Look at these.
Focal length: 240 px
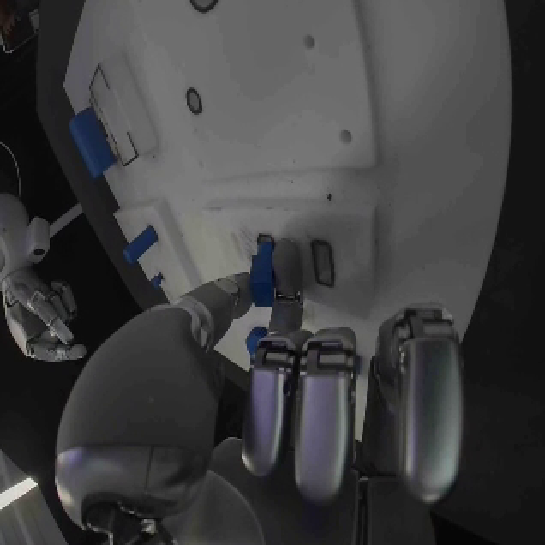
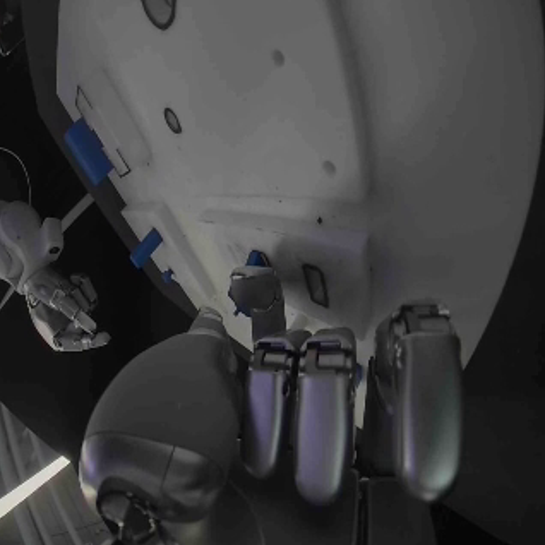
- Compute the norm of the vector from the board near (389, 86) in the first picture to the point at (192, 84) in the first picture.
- approx 9.5 cm
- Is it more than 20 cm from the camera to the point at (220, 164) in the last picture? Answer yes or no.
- no
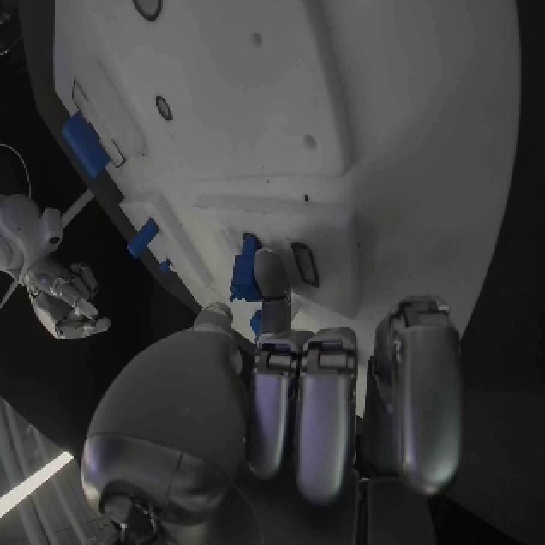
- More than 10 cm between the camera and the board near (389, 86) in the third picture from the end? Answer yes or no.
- no
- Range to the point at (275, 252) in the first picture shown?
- 12.5 cm.
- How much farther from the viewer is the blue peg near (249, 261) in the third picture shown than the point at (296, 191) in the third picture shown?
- Close to 2.2 cm.
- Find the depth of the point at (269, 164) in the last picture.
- Around 9.1 cm.
